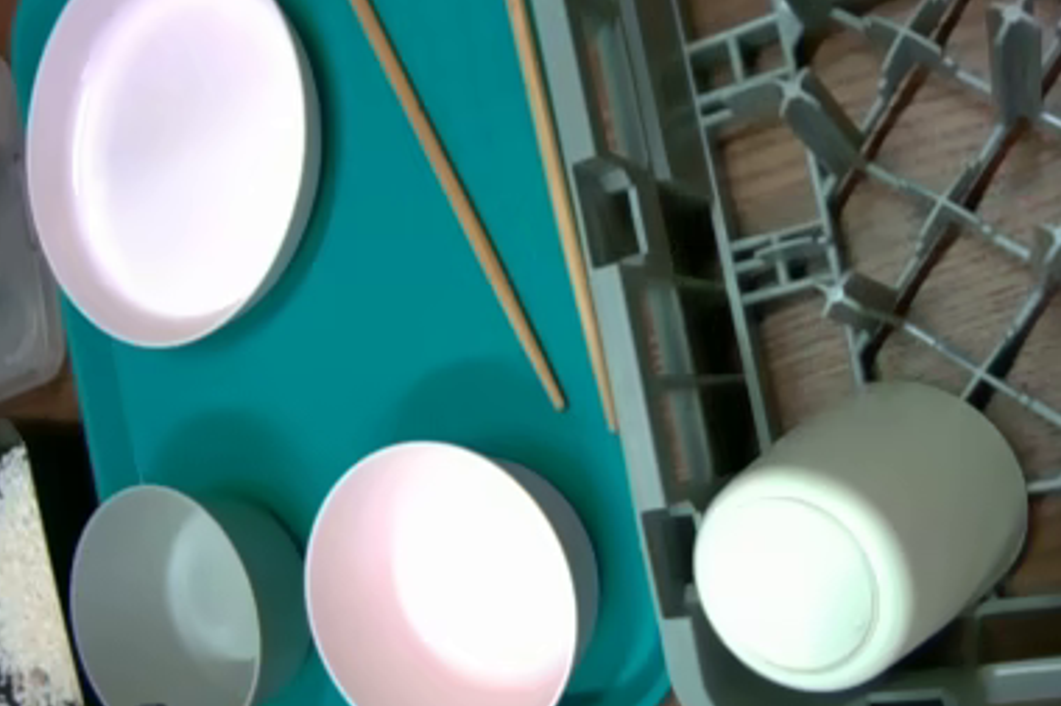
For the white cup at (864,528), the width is 58 mm.
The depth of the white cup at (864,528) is 202 mm.
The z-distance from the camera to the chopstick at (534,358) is 359 mm.
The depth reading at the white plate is 433 mm.
